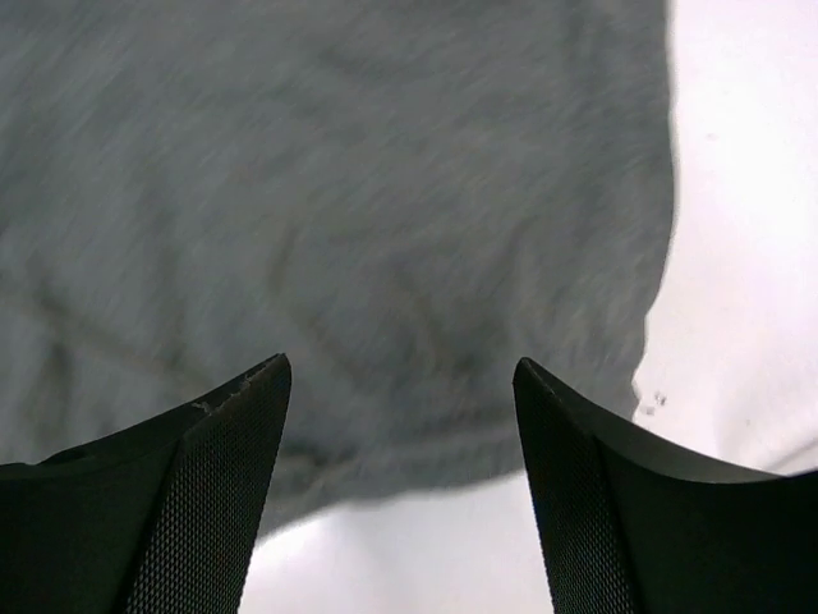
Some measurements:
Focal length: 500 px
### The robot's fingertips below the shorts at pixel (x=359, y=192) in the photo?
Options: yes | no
yes

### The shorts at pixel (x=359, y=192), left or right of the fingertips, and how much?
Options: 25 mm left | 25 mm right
25 mm left

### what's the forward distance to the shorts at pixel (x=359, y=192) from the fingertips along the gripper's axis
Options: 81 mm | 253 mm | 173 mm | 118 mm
118 mm

